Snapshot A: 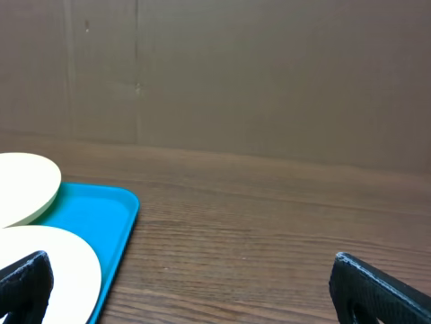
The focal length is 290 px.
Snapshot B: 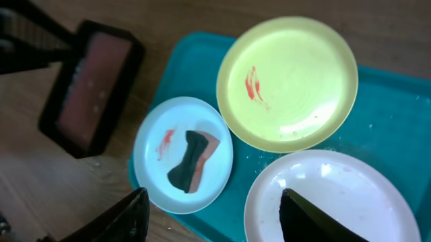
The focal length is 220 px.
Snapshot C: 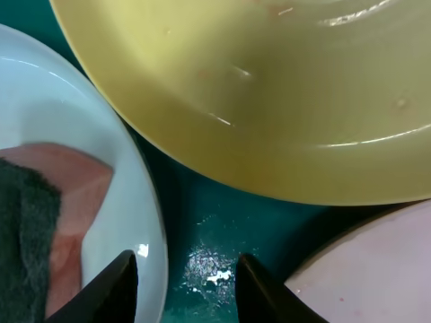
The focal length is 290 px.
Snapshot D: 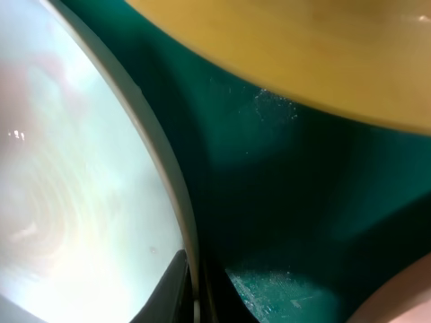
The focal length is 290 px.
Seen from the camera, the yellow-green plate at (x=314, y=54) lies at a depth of 64 millimeters.
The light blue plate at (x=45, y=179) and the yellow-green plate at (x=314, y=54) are 100 millimeters apart.
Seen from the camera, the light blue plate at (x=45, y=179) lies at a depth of 106 millimeters.
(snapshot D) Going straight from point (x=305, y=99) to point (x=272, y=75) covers 9 millimeters.
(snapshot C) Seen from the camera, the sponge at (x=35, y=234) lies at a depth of 111 millimeters.
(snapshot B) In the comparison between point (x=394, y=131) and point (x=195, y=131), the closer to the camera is point (x=394, y=131).
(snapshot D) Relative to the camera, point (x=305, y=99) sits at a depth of 67 millimeters.
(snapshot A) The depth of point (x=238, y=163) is 586 millimeters.
